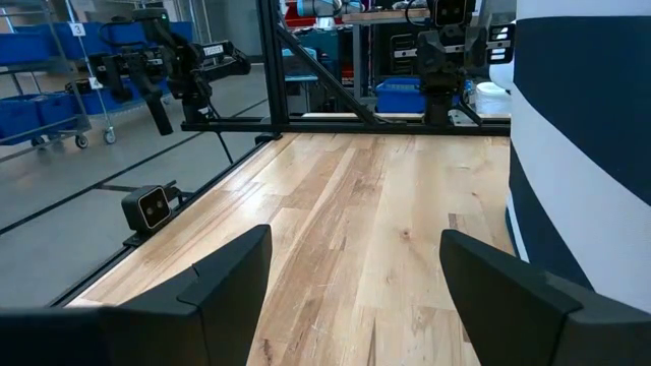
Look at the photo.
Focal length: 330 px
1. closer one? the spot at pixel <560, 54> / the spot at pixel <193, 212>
the spot at pixel <560, 54>
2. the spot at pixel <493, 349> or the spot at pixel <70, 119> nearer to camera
the spot at pixel <493, 349>
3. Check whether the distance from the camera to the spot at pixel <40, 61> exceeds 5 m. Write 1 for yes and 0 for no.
0
